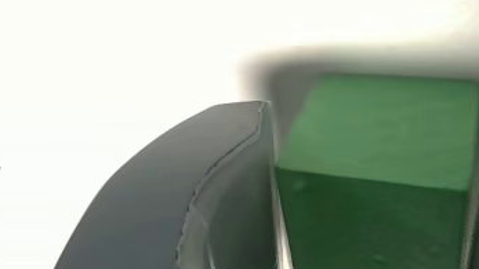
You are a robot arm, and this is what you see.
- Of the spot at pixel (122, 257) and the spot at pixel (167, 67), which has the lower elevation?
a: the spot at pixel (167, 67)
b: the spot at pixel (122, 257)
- a
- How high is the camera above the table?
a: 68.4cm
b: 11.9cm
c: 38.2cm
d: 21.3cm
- b
